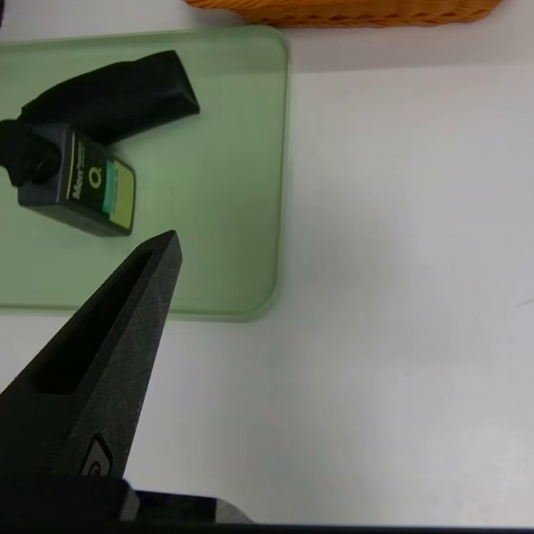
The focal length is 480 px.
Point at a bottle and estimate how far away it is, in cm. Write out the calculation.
Pixel: (74, 182)
Opposite edges: (46, 215), (79, 132)
Size in pixels = √((79 − 46)² + (215 − 132)²) = 89 px
Actual size ≈ 6.5 cm
Depth = focal length × actual size / size in pixels = 480 × 6.5 / 89 = 35.1 cm
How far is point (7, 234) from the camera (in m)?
0.45
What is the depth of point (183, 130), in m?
0.44
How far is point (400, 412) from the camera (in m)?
0.38
